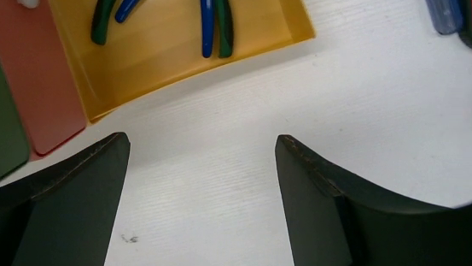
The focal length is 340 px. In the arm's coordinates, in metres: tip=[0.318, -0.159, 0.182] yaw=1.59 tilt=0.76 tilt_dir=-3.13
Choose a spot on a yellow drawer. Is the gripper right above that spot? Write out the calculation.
Yellow drawer: pixel (157, 55)
Spot straight below the gripper: (206, 99)
Offset right in the picture ~ -0.045 m
Offset up in the picture ~ 0.042 m
Picture right, in the arm's axes = (cos(yaw), sin(yaw)) = (cos(1.59), sin(1.59)) = (-0.019, 1.000)
Picture up, in the arm's axes = (-sin(yaw), cos(yaw)) = (-1.000, -0.019)
Move = offset right * picture right + offset up * picture up = -0.045 * (-0.019, 1.000) + 0.042 * (-1.000, -0.019) = (-0.041, -0.046) m
New position = tip + move = (0.318, -0.159) + (-0.041, -0.046) = (0.277, -0.205) m
Distance to move = sqrt((-0.041)**2 + (-0.046)**2) = 0.062 m
Lined up (within 0.02 m)? 0.062 >= 0.02, so no
